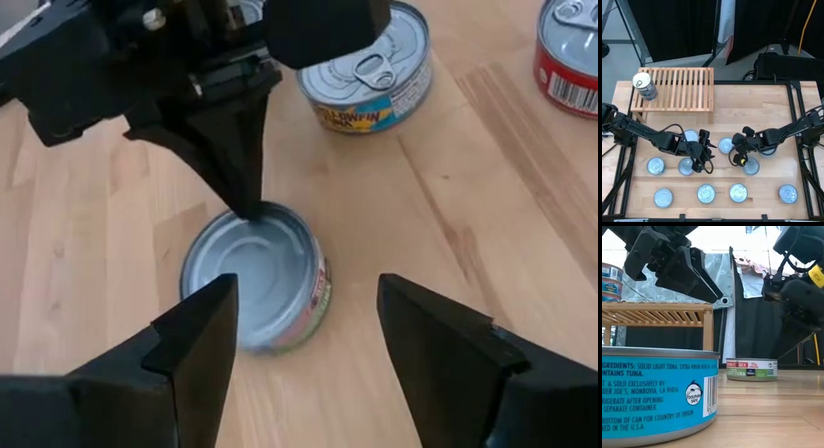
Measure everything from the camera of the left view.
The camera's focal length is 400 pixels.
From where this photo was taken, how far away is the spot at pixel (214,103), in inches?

approx. 7.3 in

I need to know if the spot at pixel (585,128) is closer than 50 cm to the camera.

yes

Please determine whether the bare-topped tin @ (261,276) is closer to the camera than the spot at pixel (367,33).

no

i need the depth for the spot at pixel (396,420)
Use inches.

approx. 7.7 in

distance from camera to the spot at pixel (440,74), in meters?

approx. 0.268 m

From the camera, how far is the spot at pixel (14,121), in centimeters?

approx. 45.9 cm

